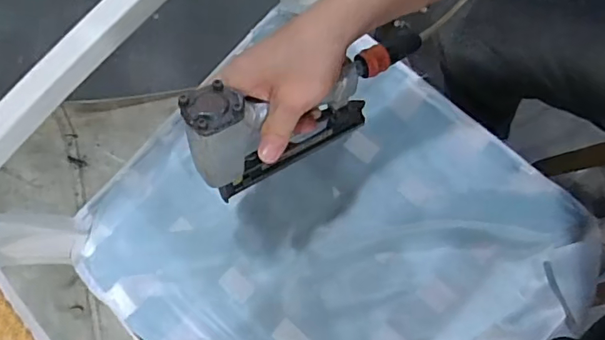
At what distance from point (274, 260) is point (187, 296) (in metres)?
0.11

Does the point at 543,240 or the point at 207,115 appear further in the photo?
the point at 543,240

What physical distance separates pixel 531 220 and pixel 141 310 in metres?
0.47

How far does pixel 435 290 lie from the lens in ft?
1.86

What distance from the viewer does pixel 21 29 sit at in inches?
44.89

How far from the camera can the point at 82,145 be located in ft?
3.48

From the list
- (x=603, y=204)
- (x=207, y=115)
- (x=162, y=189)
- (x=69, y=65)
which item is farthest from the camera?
(x=603, y=204)

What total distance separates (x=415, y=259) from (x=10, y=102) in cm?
43.9

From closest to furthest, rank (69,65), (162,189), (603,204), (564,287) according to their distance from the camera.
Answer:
(69,65) → (564,287) → (162,189) → (603,204)

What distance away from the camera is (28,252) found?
51.6 cm

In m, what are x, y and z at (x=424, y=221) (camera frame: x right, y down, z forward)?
(0.145, 0.061, 0.594)

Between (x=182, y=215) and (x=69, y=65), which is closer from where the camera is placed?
(x=69, y=65)

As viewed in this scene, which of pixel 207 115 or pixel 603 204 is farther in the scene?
pixel 603 204

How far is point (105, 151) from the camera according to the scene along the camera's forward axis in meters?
1.06

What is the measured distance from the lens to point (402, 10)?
42.8cm

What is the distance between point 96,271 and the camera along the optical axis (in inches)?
23.34

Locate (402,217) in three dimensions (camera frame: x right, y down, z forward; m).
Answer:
(0.119, 0.057, 0.599)

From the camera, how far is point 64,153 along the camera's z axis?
1.06m

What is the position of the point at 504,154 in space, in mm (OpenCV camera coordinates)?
(244, -19, 605)

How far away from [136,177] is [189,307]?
6.81 inches

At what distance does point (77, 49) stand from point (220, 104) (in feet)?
0.55

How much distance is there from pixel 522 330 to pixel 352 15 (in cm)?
42.1

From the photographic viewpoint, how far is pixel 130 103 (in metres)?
1.06
